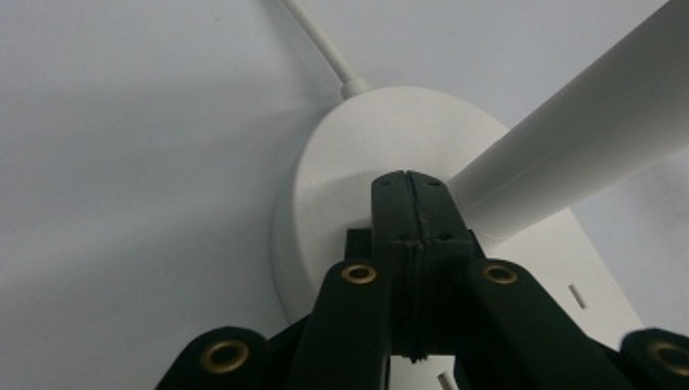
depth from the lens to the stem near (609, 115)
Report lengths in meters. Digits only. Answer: 0.069
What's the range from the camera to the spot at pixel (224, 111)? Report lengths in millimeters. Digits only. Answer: 146
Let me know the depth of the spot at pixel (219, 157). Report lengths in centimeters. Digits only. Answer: 13.8
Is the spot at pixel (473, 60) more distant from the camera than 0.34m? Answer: no
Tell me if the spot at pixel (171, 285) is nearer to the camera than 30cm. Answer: yes
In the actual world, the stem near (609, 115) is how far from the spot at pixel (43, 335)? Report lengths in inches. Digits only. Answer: 5.2
